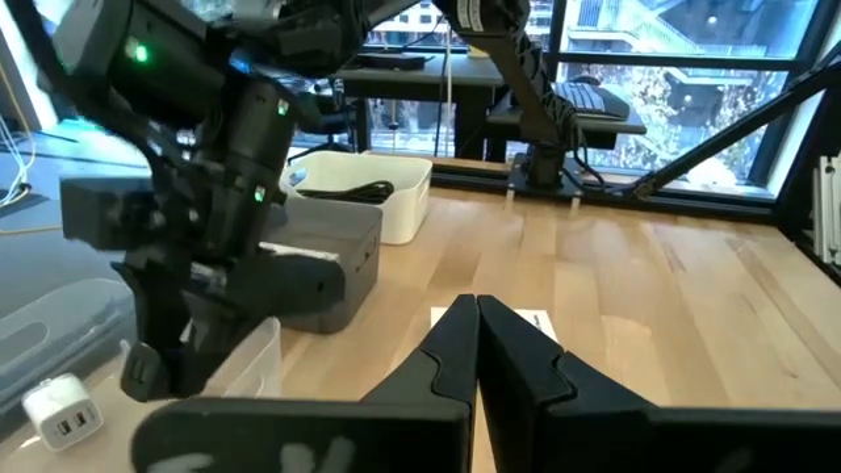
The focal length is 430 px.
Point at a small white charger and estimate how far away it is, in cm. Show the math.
Position in the image: (66, 415)
Edges: (44, 381), (79, 440)
Apparent size = √((79 - 44)² + (440 - 381)²) = 69 px
True size ≈ 5.0 cm
Distance = focal length · true size / apparent size = 430 · 5.0 / 69 = 31.2 cm
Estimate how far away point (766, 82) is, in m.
3.030
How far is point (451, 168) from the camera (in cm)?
80.0
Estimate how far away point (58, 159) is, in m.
3.636
